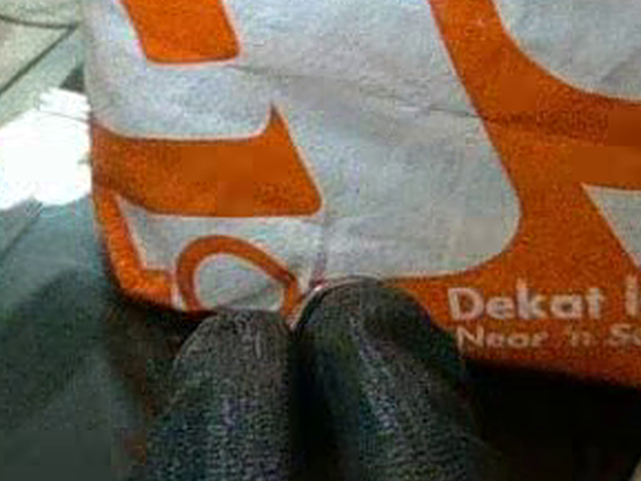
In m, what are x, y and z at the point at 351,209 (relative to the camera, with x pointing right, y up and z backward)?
(0.011, 0.012, -0.332)

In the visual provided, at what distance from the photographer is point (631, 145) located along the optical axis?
294 millimetres

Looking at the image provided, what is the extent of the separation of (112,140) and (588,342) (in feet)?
0.675

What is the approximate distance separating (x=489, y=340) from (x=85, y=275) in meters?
0.188

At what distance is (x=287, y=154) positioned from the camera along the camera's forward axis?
0.325 metres

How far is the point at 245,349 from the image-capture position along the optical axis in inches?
3.18

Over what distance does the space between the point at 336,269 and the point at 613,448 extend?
0.141 meters

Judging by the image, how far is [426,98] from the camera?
0.978 feet

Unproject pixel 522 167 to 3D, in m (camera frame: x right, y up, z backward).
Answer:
(0.066, 0.025, -0.306)

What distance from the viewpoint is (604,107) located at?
28.7cm

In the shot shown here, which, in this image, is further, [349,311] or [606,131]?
[606,131]

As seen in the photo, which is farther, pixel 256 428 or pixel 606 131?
pixel 606 131

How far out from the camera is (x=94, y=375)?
1.213 feet

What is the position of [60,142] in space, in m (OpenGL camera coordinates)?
(-0.148, 0.056, -0.490)

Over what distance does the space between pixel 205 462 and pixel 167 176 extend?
0.970 ft

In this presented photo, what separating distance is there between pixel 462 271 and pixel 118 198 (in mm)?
152

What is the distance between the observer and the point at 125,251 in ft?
1.295

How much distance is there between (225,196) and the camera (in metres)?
0.345

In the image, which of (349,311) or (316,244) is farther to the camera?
(316,244)

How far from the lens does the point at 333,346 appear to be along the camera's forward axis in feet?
0.274

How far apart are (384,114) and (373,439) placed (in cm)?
24.4
